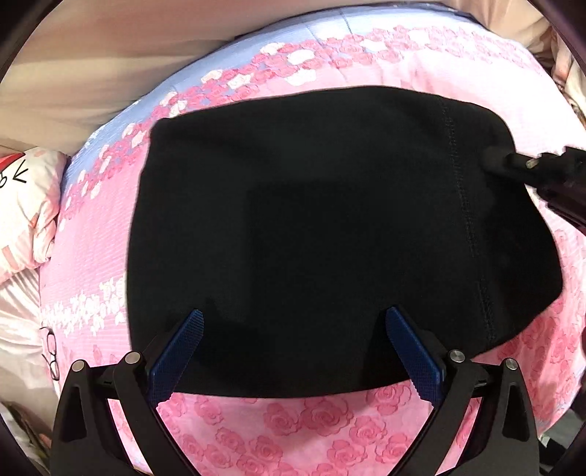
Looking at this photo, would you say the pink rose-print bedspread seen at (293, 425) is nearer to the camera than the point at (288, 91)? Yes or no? yes
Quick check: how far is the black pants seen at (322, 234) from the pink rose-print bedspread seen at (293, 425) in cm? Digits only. 15
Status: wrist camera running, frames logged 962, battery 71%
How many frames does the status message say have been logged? 962 frames
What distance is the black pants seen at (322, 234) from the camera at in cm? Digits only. 15
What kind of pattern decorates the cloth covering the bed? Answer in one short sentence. It has a floral pattern with many pink flowers.
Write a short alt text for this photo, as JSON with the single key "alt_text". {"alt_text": "A black garment spread on a pink floral bedspread, with a gripper's blue-padded fingers in the foreground"}
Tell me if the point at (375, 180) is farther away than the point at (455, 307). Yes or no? yes
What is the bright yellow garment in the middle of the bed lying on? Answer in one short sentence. The garment is actually black, not yellow, and it is lying on a pink floral bedspread.
